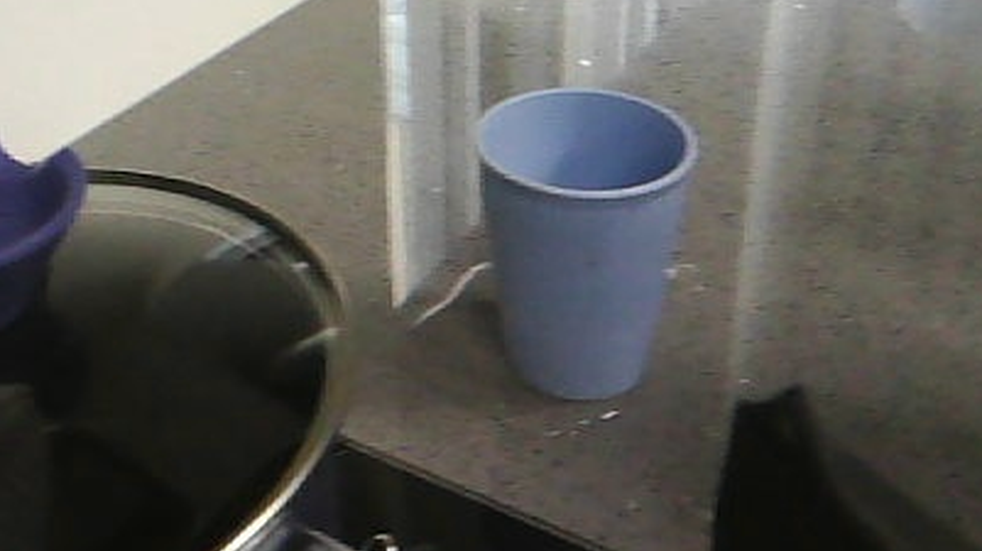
The horizontal direction the pale blue ribbed cup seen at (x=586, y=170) must move in the image to reach the lid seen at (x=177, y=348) is left.
Against the pale blue ribbed cup, in depth from the camera, the lid is closer.
